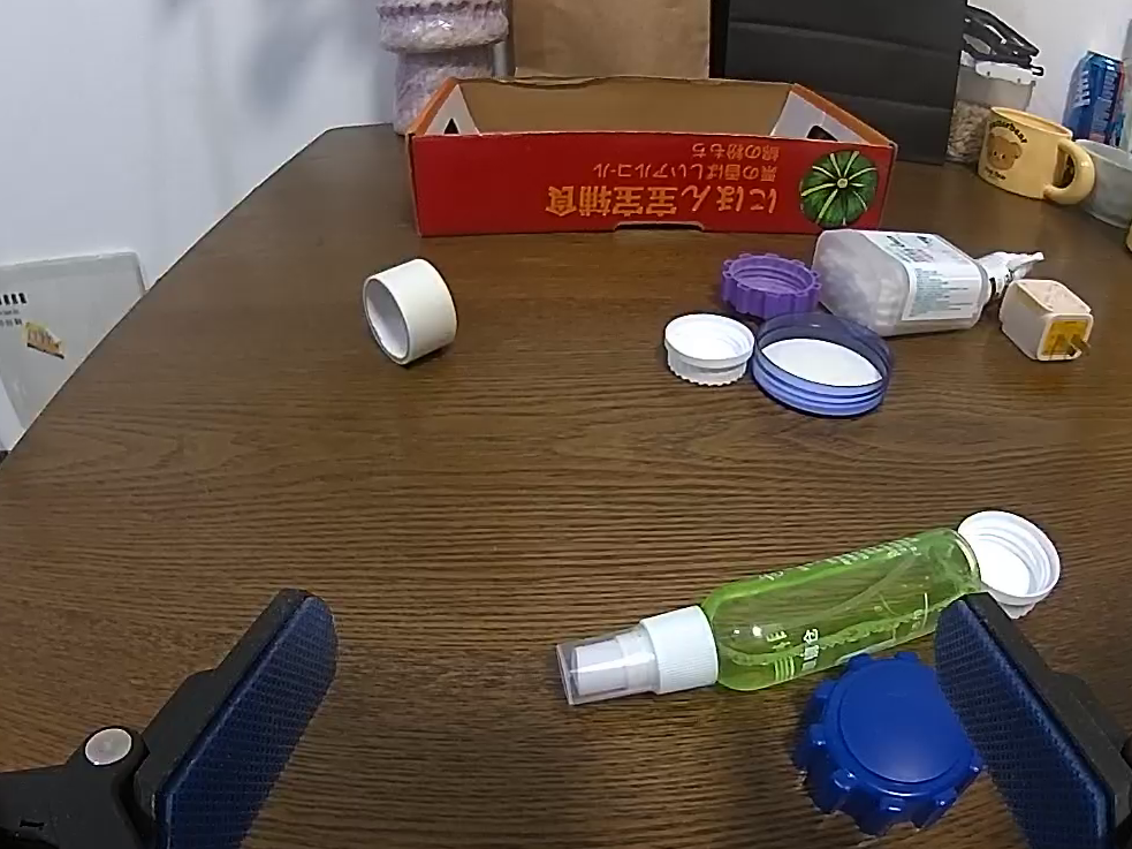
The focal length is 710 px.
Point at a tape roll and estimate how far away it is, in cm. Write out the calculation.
Position in the image: (409, 309)
Opposite edges: (388, 268), (431, 354)
Size in the image = √((431 - 388)² + (354 - 268)²) = 96 px
Physical size ≈ 4.4 cm
Depth = focal length · physical size / size in the image = 710 · 4.4 / 96 = 32.5 cm
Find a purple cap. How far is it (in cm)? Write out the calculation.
Position in the image: (768, 286)
Opposite edges: (720, 287), (819, 292)
Size in the image = √((819 - 720)² + (292 - 287)²) = 99 px
Physical size ≈ 5.2 cm
Depth = focal length · physical size / size in the image = 710 · 5.2 / 99 = 37.3 cm
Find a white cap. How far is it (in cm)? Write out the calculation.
Position in the image: (708, 346)
Opposite edges: (664, 341), (749, 358)
Size in the image = √((749 - 664)² + (358 - 341)²) = 87 px
Physical size ≈ 3.9 cm
Depth = focal length · physical size / size in the image = 710 · 3.9 / 87 = 31.8 cm
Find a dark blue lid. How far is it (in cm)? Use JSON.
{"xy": [889, 741], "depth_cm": 15.8}
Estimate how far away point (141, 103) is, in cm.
67.2
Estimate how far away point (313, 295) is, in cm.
37.8
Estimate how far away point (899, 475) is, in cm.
27.3
